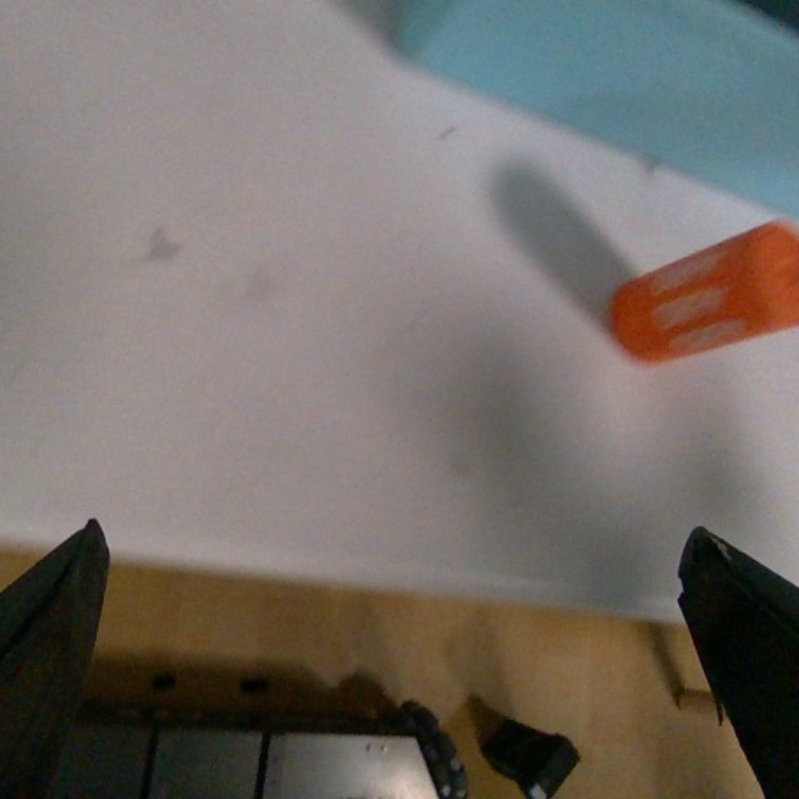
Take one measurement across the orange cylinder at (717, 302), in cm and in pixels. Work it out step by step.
True size ~ 4.3 cm
Edges: (697, 252), (734, 341)
Apparent size = sqrt((734 - 697)**2 + (341 - 252)**2) = 96 px
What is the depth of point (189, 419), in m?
0.273
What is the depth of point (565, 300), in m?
0.360
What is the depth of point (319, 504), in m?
0.285
